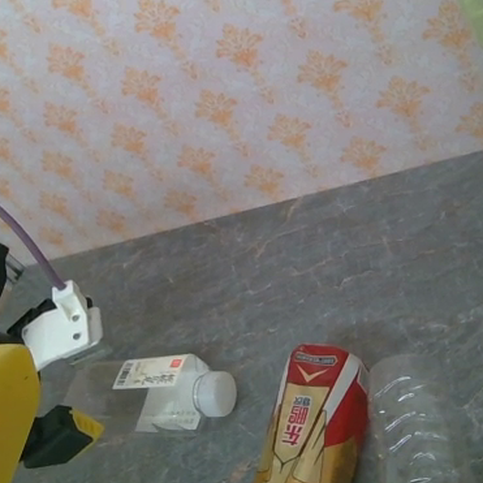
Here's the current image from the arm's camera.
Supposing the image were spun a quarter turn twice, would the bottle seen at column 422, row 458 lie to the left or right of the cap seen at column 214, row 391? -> Left.
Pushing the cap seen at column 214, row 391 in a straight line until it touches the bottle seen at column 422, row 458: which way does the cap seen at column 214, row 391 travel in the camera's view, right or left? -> Right.
